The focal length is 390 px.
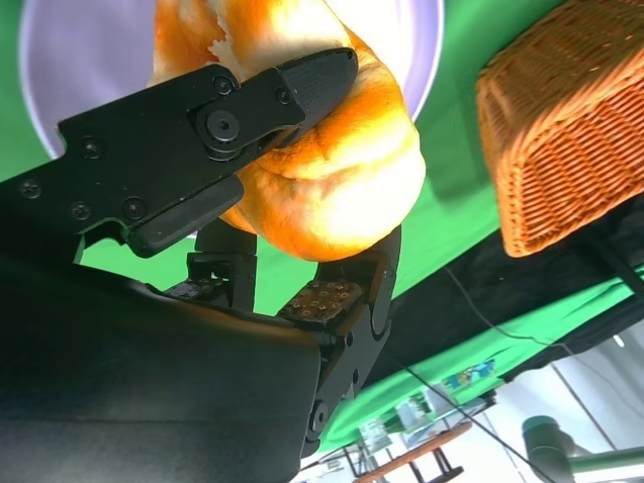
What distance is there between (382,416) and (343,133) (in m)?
0.803

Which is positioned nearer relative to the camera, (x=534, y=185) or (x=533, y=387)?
(x=534, y=185)

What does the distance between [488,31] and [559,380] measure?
5.833 ft

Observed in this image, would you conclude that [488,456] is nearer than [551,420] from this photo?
No

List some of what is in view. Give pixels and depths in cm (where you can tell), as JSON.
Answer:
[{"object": "roll", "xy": [343, 191], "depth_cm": 10.2}, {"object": "plate", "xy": [80, 60], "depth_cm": 16.0}, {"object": "basket", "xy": [566, 129]}]

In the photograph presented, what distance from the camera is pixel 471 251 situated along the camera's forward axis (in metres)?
0.700

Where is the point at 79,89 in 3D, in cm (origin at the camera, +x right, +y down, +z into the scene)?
(-10.4, -6.5, 16.8)

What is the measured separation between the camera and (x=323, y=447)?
78.9 cm

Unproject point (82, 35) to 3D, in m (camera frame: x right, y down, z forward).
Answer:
(-0.095, -0.081, 0.155)

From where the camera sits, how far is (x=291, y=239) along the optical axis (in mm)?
106

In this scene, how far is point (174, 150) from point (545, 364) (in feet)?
4.020

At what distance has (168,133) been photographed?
0.072 meters

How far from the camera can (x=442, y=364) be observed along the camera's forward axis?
73.2 centimetres

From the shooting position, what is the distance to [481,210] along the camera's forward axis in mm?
419

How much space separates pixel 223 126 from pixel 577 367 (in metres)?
1.913

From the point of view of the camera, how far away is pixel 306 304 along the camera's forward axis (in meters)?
0.109

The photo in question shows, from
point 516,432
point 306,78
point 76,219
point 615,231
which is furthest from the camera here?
point 516,432

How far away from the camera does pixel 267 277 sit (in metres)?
0.351
